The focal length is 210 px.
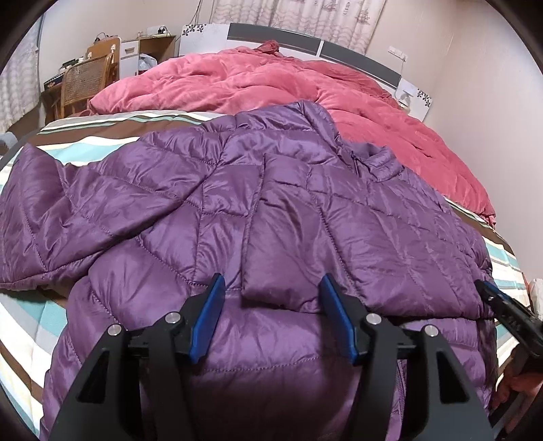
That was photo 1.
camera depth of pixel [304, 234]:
12 centimeters
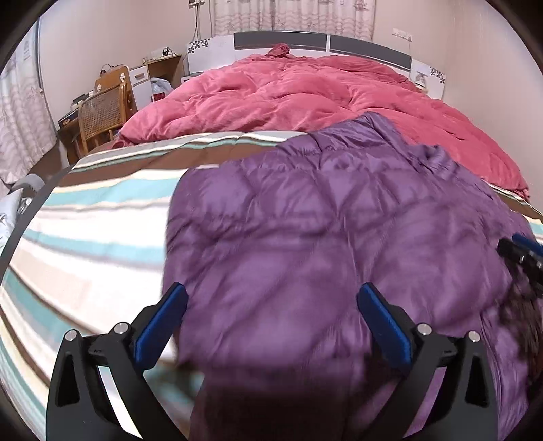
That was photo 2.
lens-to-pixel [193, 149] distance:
30 centimeters
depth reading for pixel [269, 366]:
11 centimeters
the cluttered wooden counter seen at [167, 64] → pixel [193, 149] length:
230 centimeters
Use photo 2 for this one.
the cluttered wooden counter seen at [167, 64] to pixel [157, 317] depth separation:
144 centimeters
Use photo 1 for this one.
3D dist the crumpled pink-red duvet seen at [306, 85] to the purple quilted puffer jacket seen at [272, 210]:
63 centimeters
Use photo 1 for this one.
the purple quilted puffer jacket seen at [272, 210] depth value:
13 centimeters
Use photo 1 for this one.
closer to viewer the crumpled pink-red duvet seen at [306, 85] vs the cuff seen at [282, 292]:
the cuff
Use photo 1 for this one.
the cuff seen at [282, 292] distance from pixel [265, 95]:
46 centimeters
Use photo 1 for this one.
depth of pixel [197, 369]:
7 centimeters
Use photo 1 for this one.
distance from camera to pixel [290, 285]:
10 centimeters
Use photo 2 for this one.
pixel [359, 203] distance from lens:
19 centimeters
